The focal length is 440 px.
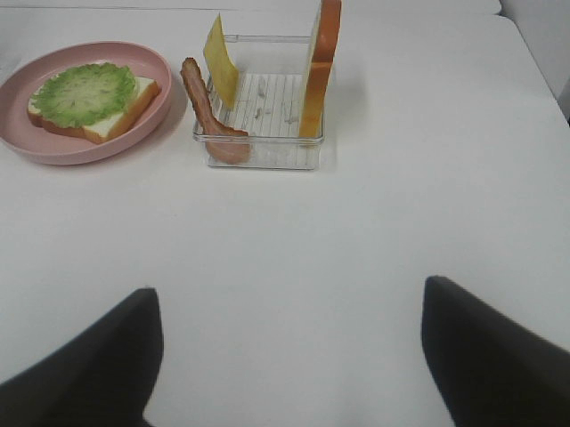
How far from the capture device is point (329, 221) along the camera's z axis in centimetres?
43.3

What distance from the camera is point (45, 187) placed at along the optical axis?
1.535ft

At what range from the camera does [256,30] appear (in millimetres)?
656

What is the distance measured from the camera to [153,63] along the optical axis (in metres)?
0.57

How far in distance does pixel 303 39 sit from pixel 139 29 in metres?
0.27

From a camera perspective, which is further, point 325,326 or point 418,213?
point 418,213

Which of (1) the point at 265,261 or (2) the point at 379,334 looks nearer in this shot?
(2) the point at 379,334

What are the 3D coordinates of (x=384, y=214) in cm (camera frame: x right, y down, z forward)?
(9.7, 1.7, 43.6)

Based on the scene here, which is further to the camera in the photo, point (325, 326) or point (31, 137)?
point (31, 137)

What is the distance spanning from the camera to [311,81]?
0.43 metres

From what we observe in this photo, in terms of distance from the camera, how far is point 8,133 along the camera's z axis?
0.50 meters

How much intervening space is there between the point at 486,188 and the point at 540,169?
0.221ft

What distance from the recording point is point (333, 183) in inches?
18.24

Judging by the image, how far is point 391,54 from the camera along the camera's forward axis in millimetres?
610

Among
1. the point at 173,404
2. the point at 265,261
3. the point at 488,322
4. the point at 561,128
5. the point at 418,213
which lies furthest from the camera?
the point at 561,128

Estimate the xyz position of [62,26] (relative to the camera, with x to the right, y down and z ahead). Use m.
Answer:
(-0.332, -0.256, 0.672)

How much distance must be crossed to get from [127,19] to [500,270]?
24.19 inches

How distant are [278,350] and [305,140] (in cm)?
20.4

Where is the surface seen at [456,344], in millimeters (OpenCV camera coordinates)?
(38, 33, 100)

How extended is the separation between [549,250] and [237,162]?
1.019 feet

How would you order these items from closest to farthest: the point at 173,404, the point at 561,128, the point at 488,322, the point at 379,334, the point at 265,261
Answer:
the point at 488,322, the point at 173,404, the point at 379,334, the point at 265,261, the point at 561,128

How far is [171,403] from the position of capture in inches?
12.97

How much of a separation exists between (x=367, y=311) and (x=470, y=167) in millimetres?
208
